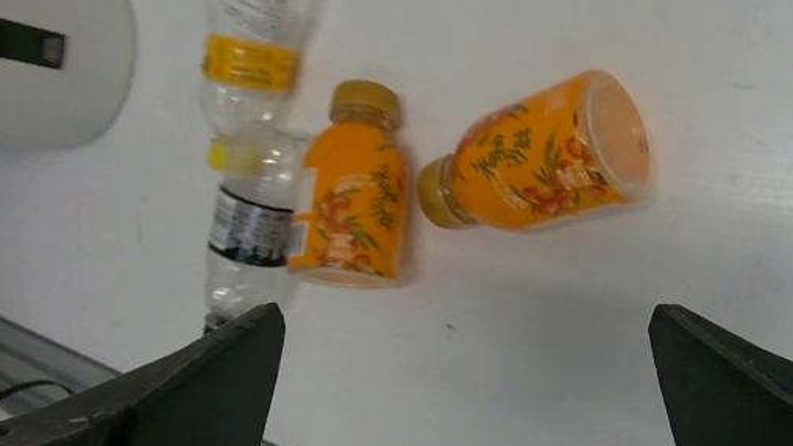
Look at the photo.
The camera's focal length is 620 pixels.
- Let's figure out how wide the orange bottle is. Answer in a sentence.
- The orange bottle has a width of 59 mm.
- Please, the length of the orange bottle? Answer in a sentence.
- The maximum extent of the orange bottle is roughly 121 mm.
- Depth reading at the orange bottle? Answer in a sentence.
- From the lens, the orange bottle is about 270 mm away.
